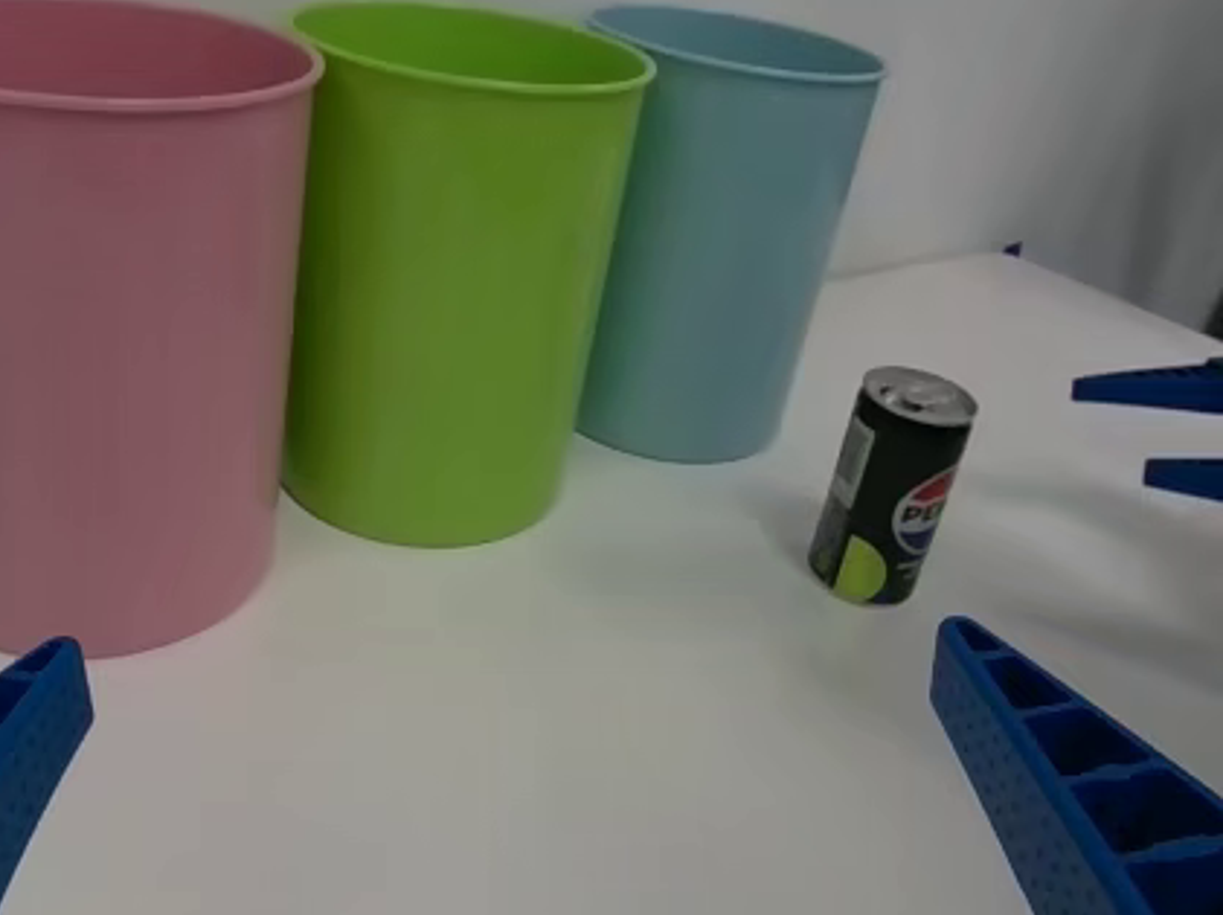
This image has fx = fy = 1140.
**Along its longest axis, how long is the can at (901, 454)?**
approximately 0.110 m

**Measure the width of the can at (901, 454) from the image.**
approximately 0.047 m

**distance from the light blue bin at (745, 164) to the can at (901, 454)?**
approximately 0.159 m

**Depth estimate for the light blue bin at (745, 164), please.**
approximately 0.554 m

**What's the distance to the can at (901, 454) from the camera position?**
approximately 0.490 m

